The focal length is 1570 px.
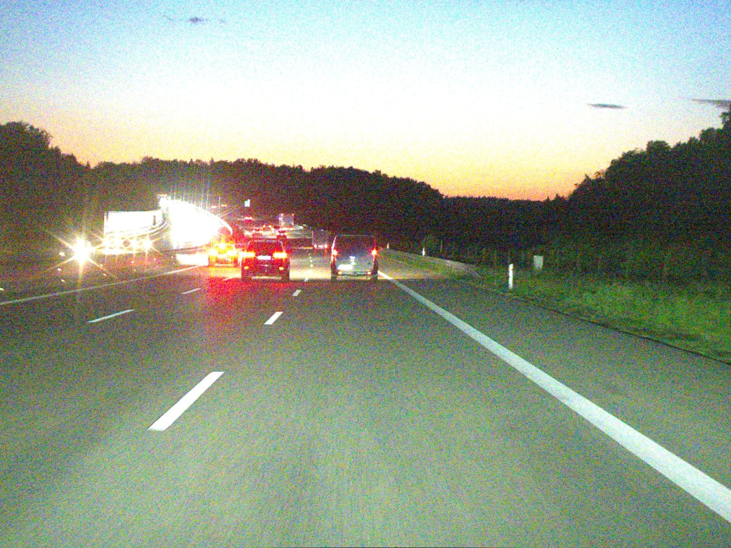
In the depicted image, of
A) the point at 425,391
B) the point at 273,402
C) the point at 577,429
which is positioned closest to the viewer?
the point at 577,429

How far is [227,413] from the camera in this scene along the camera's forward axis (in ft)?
47.9

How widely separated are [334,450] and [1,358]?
34.0ft

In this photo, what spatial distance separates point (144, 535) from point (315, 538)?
92 centimetres

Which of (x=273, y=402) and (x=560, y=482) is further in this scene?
(x=273, y=402)

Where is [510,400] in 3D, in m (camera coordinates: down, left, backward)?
(1.31, -1.51, -16.31)

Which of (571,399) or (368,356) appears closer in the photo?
(571,399)

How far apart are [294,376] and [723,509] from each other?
32.1ft

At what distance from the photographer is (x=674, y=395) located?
17.1 meters

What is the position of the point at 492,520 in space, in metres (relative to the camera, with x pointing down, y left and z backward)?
(1.40, -0.73, -8.92)

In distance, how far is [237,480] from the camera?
10418mm

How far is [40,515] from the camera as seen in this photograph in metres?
8.93

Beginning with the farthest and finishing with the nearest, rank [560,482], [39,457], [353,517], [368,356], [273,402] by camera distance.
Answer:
1. [368,356]
2. [273,402]
3. [39,457]
4. [560,482]
5. [353,517]

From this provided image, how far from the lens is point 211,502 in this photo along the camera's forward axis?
9.56m

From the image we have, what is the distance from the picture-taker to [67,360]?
20908 mm

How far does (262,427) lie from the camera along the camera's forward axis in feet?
44.8

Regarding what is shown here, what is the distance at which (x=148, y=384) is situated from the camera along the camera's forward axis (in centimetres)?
1756

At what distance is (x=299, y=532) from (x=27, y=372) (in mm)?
11073

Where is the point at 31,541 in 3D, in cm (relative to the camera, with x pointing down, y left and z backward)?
(140, 176, -826)

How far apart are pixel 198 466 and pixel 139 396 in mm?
5207

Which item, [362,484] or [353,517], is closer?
[353,517]

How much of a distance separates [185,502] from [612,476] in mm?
3108

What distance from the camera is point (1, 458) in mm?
11363
